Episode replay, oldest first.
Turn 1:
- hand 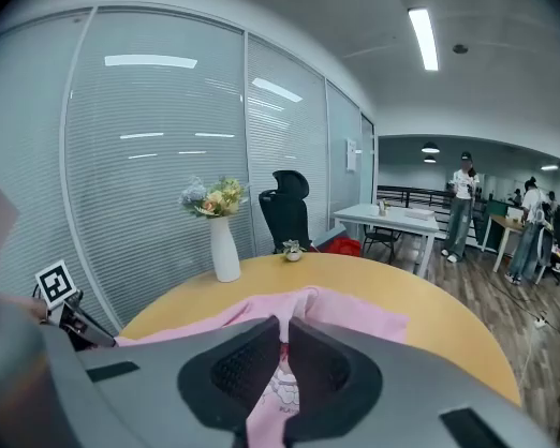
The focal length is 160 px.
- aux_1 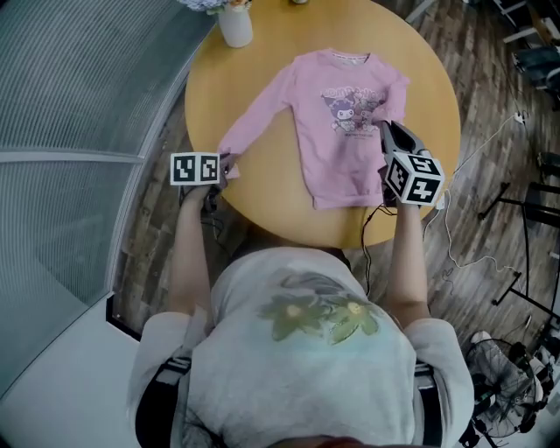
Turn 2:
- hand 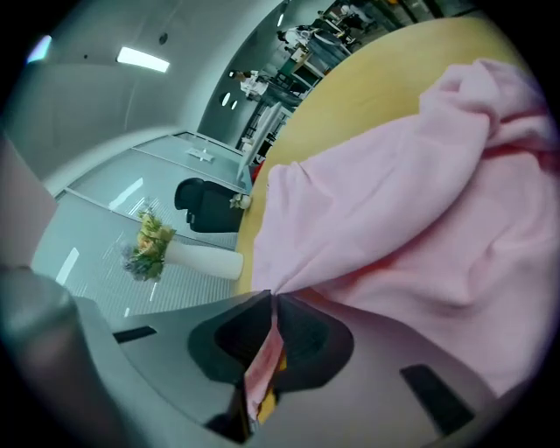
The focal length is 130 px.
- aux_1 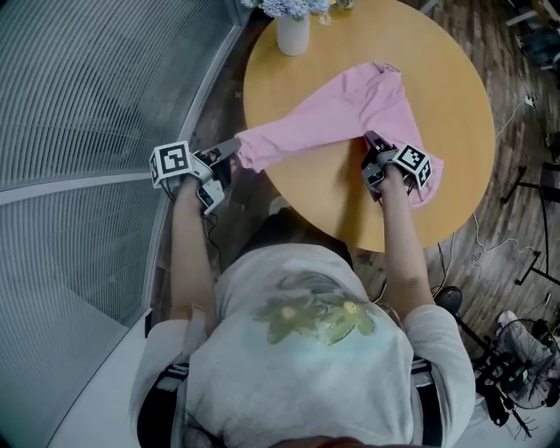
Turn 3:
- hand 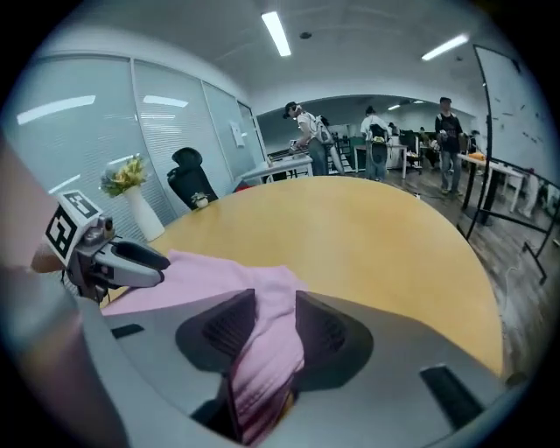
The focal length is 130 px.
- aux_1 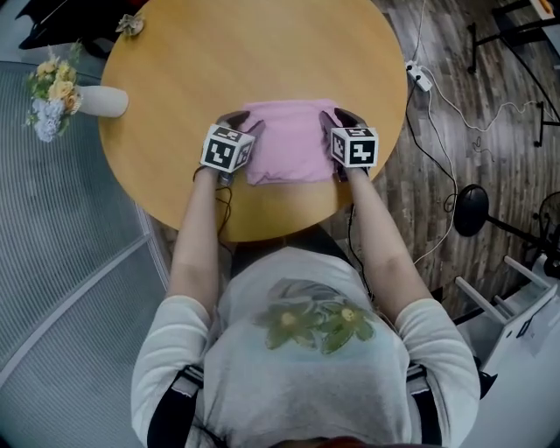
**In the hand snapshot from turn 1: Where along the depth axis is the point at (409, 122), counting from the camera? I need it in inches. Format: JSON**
{"estimate_in": 94.4}

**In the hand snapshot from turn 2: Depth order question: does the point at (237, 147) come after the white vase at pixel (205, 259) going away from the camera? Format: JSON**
{"estimate": true}

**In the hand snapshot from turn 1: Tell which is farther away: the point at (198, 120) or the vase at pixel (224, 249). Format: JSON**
{"estimate": "point at (198, 120)"}

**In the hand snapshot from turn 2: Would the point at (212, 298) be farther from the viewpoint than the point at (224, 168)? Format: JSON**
{"estimate": false}

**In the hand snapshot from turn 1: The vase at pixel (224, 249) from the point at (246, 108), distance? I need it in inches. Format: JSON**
{"estimate_in": 41.0}

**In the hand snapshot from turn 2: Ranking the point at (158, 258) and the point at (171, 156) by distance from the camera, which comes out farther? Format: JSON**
{"estimate": "point at (171, 156)"}

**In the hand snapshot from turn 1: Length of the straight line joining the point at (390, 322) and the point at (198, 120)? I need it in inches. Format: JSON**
{"estimate_in": 49.4}

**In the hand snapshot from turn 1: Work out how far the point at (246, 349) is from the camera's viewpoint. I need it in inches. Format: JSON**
{"estimate_in": 2.7}

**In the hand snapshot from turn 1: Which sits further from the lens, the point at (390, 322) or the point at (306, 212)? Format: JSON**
{"estimate": "point at (306, 212)"}

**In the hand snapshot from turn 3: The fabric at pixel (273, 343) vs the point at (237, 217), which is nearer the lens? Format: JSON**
{"estimate": "fabric at pixel (273, 343)"}

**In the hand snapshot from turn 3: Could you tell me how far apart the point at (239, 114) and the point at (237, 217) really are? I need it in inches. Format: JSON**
{"estimate_in": 120.2}

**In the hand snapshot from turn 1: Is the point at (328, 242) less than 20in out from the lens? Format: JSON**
{"estimate": false}

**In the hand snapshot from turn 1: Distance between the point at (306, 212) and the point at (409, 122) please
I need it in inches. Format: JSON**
{"estimate_in": 137.1}

